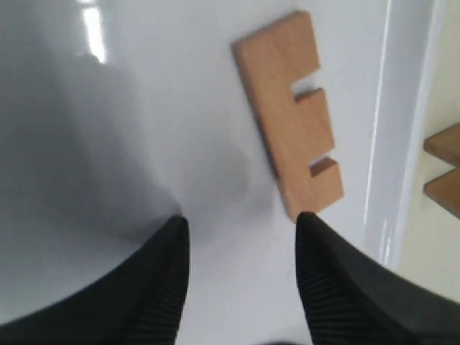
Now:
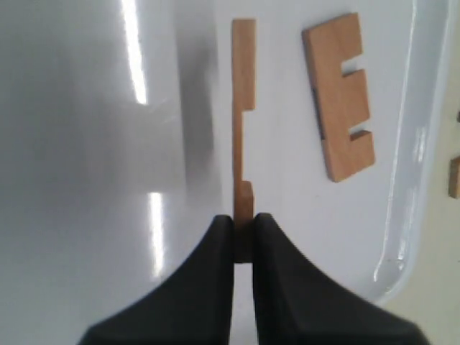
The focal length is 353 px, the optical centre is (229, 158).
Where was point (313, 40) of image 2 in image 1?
[249, 60]
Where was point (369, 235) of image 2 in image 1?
hidden
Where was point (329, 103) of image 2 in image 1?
[279, 137]
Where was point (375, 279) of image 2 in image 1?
hidden
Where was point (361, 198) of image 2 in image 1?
hidden
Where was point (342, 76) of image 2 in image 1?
[294, 101]
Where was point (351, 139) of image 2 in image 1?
[313, 175]
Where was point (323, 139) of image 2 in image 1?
[277, 177]
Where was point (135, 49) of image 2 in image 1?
out of view
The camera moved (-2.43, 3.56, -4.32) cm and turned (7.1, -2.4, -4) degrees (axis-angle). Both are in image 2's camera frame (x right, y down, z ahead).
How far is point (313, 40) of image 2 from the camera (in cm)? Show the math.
In image 1: (249, 60)
Lens distortion: small
Without the rotation = (249, 60) rotated by (-7.1, 2.4, 4) degrees = (268, 108)
Parallax in y = 108 - 40 = 68 px
Pixels from centre = 108 - 158 = -50 px
Depth = (focal length * move down - pixels from centre * move ahead) / parallax = (353 * 3.56 - (-50) * (-4.32)) / 68 = (1256.68 - 216) / 68 = 1040.68 / 68 = 15.3 cm
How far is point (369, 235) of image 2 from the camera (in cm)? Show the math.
In image 1: hidden, so can't triangulate
Depth ≈ 21.1 cm
